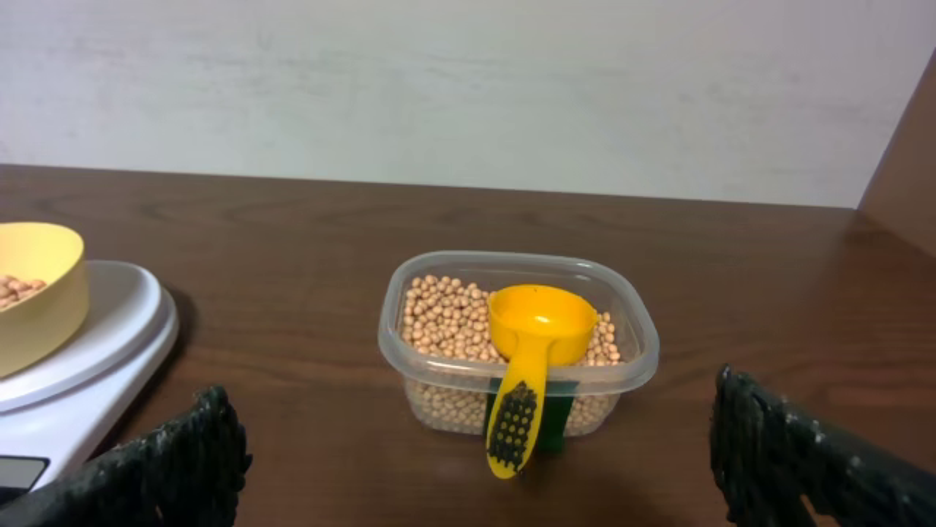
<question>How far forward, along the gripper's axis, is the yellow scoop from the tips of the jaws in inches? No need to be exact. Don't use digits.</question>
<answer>Seven inches.</answer>
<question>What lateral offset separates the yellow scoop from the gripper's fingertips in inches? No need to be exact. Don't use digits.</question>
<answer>Right by two inches.</answer>
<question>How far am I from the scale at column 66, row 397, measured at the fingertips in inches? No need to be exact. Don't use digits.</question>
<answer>Eleven inches.</answer>
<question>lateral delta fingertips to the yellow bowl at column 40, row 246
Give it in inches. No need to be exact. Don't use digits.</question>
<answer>Left by eleven inches.</answer>
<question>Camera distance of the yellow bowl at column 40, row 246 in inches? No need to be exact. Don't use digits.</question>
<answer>Twelve inches.</answer>
